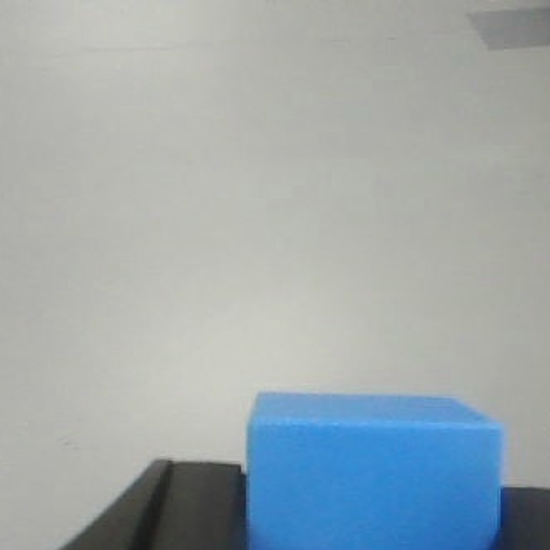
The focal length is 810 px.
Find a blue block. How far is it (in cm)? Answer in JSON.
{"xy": [374, 491], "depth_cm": 10.4}
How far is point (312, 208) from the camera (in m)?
1.565
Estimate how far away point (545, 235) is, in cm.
155.8
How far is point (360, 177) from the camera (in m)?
1.620
